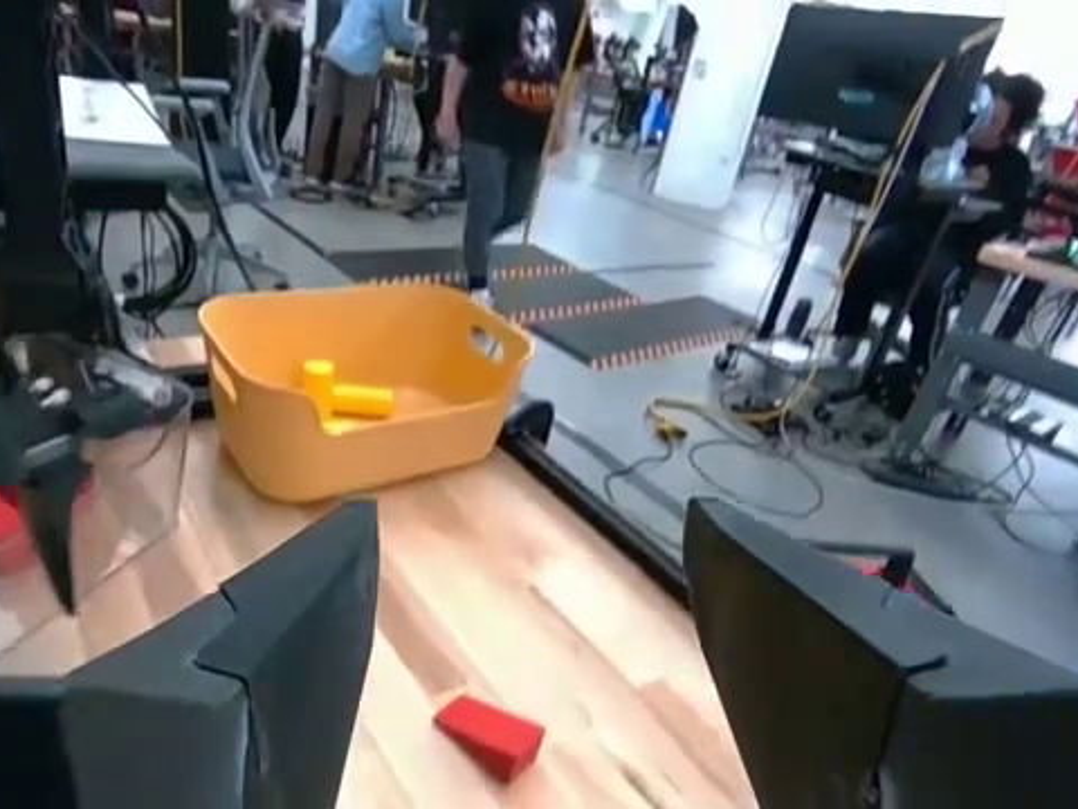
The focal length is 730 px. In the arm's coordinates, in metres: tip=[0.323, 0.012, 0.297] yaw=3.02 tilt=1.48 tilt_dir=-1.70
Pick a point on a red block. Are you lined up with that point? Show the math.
Red block: pixel (501, 740)
Where the gripper would land if it went straight down: below the picture
Gap right in the picture ≈ 0.049 m
Gap up in the picture ≈ 0.202 m
Picture right, in the arm's axes = (cos(yaw), sin(yaw)) = (cos(3.02), sin(3.02)) = (-0.993, 0.121)
Picture up, in the arm's axes = (-sin(yaw), cos(yaw)) = (-0.121, -0.993)
Move = gap right × picture right + gap up × picture up = 0.049 × (-0.993, 0.121) + 0.202 × (-0.121, -0.993) = (-0.073, -0.195) m
Goal = tip + move = (0.323, 0.012) + (-0.073, -0.195) = (0.250, -0.183) m
Length of the move = √((-0.073)² + (-0.195)²) = 0.208 m
Lined up (within 0.02 m)? 0.208 ≥ 0.02, so no
